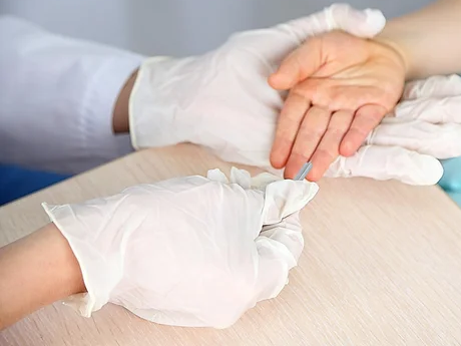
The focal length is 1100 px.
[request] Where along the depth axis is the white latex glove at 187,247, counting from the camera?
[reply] I'd estimate 70.7cm.
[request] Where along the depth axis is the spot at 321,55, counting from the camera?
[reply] I'd estimate 86.7cm.
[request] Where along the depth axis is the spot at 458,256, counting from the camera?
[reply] I'd estimate 75.7cm.
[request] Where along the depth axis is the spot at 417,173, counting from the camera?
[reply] I'd estimate 79.3cm.
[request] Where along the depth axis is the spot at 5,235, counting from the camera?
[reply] I'd estimate 77.4cm.
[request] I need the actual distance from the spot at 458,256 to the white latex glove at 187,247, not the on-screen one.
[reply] I get 18.9cm.
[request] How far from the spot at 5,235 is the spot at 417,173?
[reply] About 29.6cm.
